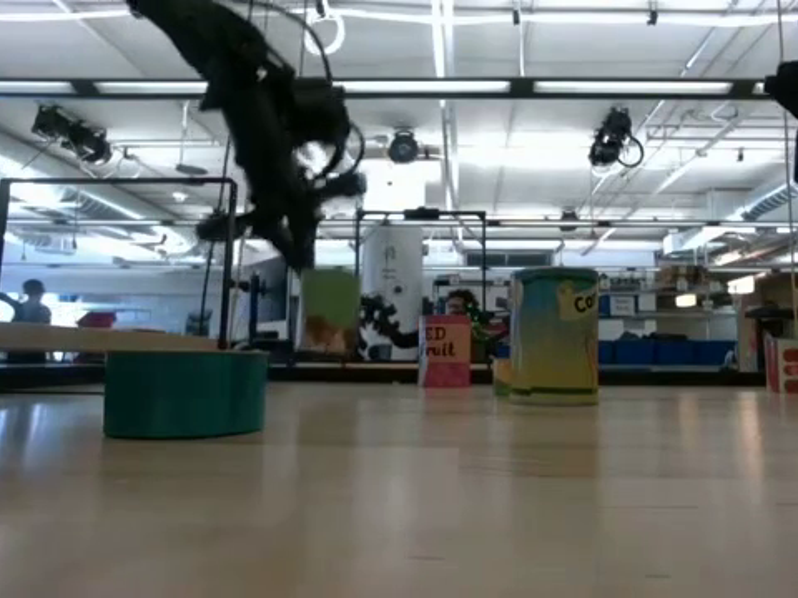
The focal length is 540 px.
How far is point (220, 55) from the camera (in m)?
0.53
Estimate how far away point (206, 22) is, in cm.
52.4
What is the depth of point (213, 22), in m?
0.53
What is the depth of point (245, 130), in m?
0.55
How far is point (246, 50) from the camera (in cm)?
54.2
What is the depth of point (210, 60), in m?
0.55
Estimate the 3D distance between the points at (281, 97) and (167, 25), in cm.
12.1
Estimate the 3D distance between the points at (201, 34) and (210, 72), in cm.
4.9
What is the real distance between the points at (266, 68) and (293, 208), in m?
0.14
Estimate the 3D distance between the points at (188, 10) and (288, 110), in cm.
12.4
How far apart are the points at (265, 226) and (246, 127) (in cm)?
10.2
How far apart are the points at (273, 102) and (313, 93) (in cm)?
4.8
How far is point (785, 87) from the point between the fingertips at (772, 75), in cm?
1.6
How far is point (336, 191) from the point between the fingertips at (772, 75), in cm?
38.9
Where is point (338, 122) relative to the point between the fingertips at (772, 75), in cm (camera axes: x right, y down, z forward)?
-36.2, -4.2, 23.2
